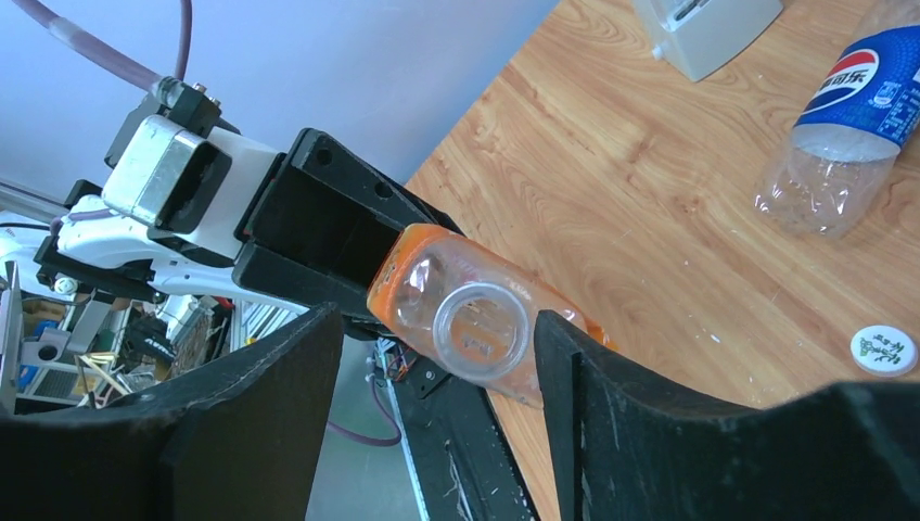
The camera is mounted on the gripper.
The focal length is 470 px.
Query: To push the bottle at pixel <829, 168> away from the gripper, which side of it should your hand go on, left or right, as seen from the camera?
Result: left
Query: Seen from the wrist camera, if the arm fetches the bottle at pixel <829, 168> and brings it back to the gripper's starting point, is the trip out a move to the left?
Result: no
